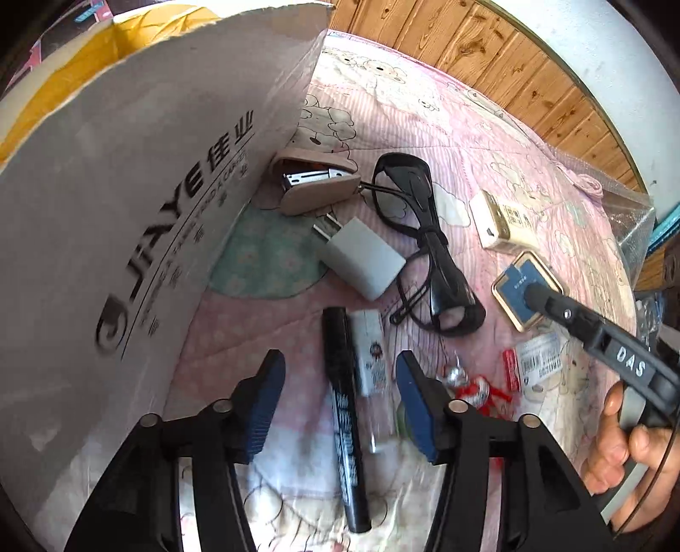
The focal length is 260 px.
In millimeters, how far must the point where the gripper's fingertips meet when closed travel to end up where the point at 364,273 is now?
47

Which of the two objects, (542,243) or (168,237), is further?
(542,243)

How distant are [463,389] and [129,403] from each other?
16.8cm

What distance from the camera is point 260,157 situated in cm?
13.1

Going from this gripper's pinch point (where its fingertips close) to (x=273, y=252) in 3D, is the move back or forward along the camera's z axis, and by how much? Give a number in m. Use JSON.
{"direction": "forward", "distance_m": 0.021}

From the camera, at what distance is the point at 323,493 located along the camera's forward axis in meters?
0.11

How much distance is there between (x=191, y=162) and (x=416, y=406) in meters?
0.11

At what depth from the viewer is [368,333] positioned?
0.14 m

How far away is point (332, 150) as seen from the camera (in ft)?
0.65

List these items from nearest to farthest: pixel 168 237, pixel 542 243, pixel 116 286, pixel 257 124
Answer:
pixel 116 286
pixel 168 237
pixel 257 124
pixel 542 243

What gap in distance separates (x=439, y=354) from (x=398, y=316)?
4.1cm

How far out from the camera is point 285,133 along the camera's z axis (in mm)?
162

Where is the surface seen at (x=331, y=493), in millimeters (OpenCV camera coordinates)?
(-5, 113, 111)

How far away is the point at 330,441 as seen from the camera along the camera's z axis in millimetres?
123

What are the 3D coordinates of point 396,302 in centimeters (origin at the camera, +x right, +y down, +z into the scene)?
(3.6, 0.9, 16.5)

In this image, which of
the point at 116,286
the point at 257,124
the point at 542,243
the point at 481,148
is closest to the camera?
the point at 116,286

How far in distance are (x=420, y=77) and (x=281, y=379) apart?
1.675 feet

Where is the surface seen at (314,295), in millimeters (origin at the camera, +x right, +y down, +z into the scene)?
(-15, 4, 150)

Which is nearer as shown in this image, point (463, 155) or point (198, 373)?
point (198, 373)

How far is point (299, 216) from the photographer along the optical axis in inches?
6.51

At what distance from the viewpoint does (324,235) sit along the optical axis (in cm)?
15.3

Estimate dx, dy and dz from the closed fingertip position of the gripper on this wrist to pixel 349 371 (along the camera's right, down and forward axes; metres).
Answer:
(0.005, 0.009, 0.002)

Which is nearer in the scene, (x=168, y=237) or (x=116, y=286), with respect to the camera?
(x=116, y=286)

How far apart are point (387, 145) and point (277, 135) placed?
0.408 feet

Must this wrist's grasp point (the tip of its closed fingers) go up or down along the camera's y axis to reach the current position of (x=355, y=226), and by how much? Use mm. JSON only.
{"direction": "up", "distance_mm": 71}

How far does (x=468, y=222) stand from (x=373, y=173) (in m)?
0.10

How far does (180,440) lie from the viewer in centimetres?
6.2
